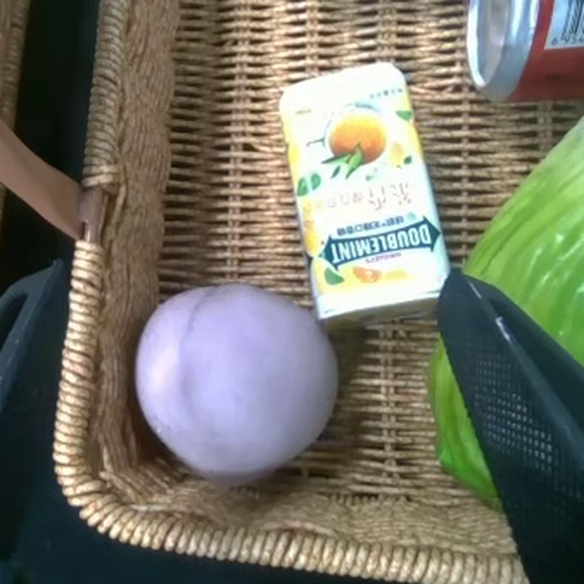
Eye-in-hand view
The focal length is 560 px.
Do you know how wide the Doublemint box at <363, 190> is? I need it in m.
around 0.041 m
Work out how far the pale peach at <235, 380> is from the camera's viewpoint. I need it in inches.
around 6.7 in
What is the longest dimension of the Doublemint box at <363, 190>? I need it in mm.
around 81 mm
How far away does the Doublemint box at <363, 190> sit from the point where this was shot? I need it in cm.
around 17.6 cm
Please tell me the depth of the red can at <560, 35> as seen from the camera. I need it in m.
around 0.167 m
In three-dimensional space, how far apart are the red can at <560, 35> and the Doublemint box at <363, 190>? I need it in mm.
around 74 mm
